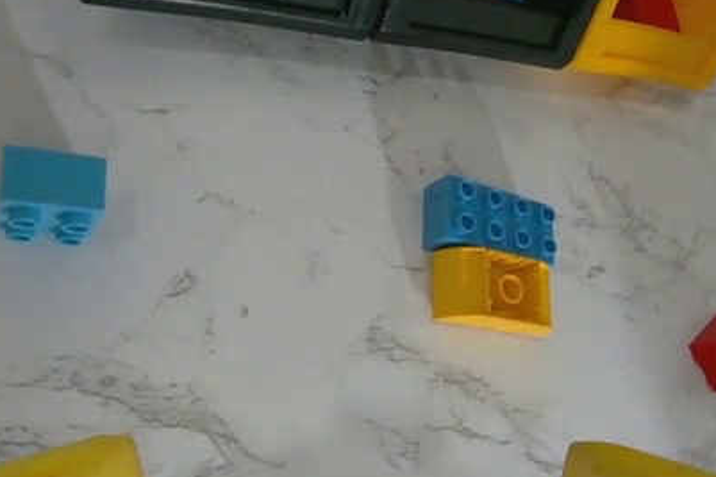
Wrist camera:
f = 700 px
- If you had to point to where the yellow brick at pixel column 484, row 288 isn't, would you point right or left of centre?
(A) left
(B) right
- A
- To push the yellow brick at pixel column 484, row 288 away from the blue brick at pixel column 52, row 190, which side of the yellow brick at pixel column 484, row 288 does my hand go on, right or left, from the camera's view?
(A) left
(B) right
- A
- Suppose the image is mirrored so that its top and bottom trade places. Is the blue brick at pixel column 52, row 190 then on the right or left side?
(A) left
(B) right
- A
